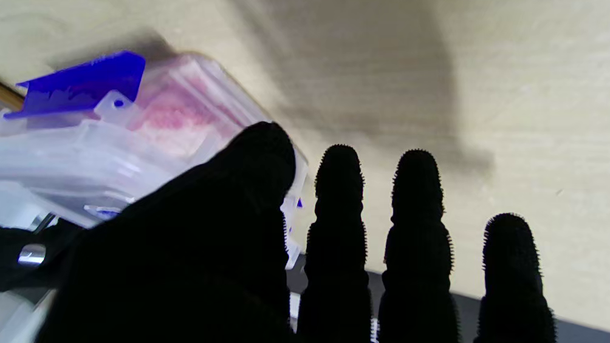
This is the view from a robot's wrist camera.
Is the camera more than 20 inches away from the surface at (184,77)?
no
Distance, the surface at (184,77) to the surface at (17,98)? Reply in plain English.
The straight-line distance between the surface at (184,77) and the surface at (17,98) is 12.1 inches.
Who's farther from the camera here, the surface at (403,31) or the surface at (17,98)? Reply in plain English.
Between the surface at (403,31) and the surface at (17,98), the object deeper in the scene is the surface at (17,98).
